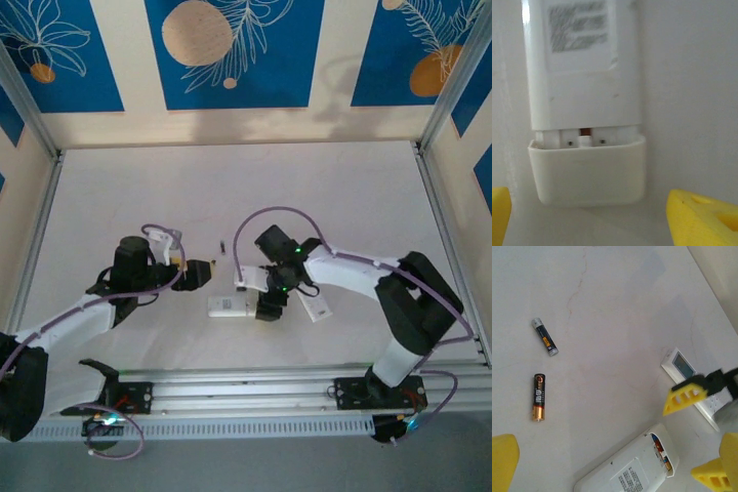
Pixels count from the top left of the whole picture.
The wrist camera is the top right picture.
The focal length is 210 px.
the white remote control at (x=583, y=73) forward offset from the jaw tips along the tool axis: 3cm
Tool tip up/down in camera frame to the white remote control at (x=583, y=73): up
